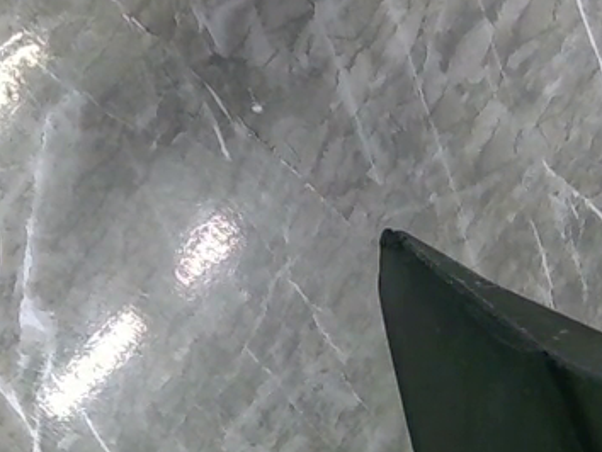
Query: Find the depth of the point at (432, 191). Use centimetres.
Result: 28.6 centimetres
Query: Along the camera's depth axis, how much farther is the point at (278, 327) than the point at (38, 180), in centimetres?
Result: 4.2 centimetres
Query: Depth estimate for the point at (368, 58), please. Use centimetres.
Result: 26.4 centimetres
Query: What's the depth of the point at (250, 29) in this frame, in centimetres?
Result: 24.9 centimetres
Query: If I'm looking through this camera, how far away is the point at (381, 146), in centimetres?
Result: 27.5 centimetres
Query: How far from the camera would you say the point at (51, 262) is, in centimetres?
Result: 25.2 centimetres
Query: In three-dimensional space, how far apart are the point at (381, 146) and the point at (368, 58), in centimetres?
Result: 3.6 centimetres
